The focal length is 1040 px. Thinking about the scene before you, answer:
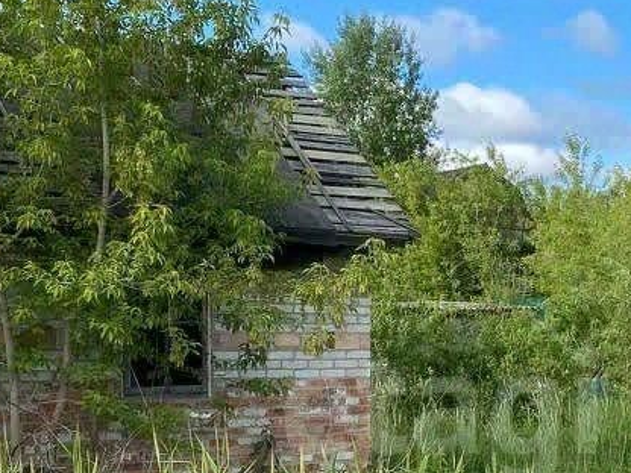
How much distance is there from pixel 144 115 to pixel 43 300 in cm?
133

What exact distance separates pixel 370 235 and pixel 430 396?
3263mm

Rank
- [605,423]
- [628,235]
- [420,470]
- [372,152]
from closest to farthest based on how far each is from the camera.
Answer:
[420,470] < [605,423] < [628,235] < [372,152]

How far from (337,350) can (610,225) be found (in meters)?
9.21

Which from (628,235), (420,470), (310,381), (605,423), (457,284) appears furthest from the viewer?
(457,284)

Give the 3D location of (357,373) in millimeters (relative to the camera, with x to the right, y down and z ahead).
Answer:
(361, 1121, 8542)

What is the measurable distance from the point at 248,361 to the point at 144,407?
0.78 meters

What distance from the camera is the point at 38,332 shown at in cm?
751

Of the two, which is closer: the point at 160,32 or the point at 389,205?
the point at 160,32

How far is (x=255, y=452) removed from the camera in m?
8.18

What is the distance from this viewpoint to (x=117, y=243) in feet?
21.8

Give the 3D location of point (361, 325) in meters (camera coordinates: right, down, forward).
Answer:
(0.40, 0.73, 8.58)

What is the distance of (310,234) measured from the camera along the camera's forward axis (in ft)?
27.3

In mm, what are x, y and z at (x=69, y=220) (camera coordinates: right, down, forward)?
(-1566, -104, 7001)

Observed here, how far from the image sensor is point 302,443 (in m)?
8.37

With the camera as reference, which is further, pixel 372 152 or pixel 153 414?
pixel 372 152

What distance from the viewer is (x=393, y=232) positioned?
8.77 meters

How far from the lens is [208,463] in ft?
21.4

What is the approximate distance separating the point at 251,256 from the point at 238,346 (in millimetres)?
1019

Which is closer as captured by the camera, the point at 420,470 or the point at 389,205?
the point at 420,470

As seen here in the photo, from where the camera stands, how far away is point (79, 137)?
7056 millimetres

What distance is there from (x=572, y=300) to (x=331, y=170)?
5.56 meters

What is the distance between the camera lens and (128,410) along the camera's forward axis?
7139mm
